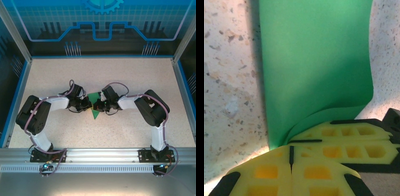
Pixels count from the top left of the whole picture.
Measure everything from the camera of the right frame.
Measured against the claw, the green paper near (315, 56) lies right.
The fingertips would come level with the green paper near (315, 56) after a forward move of 3 cm.
